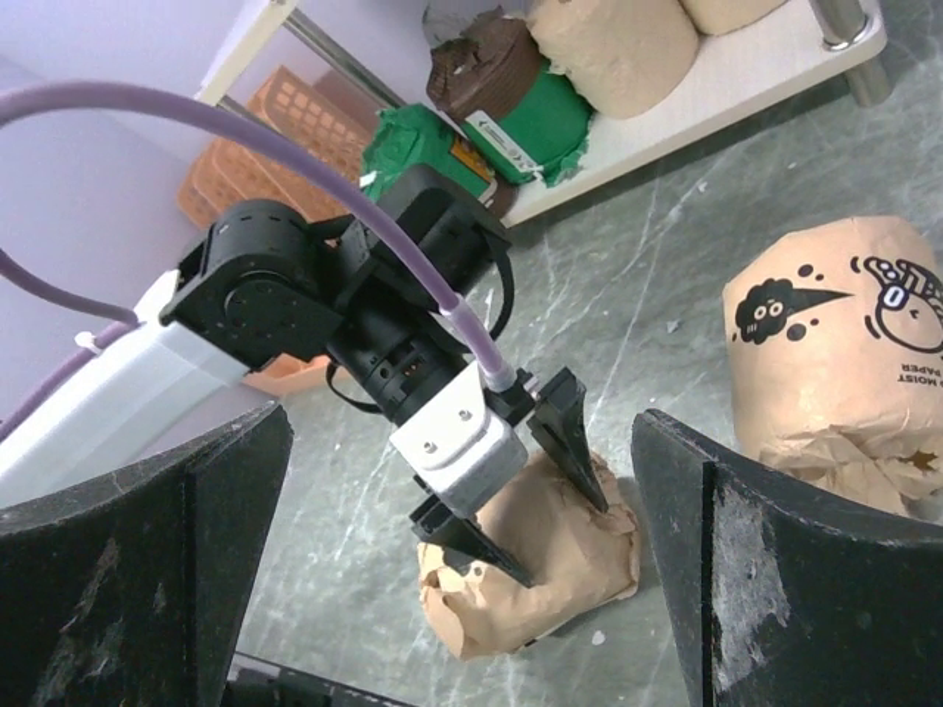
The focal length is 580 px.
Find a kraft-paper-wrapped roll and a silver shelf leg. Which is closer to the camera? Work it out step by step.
Kraft-paper-wrapped roll: at (624, 52), depth ≈ 47.7 cm
Silver shelf leg: at (862, 84), depth ≈ 42.4 cm
Comparison: 42.4 < 47.7
Closer: silver shelf leg
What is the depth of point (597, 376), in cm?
51.4
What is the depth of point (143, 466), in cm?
9.8
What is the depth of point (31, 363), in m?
0.783
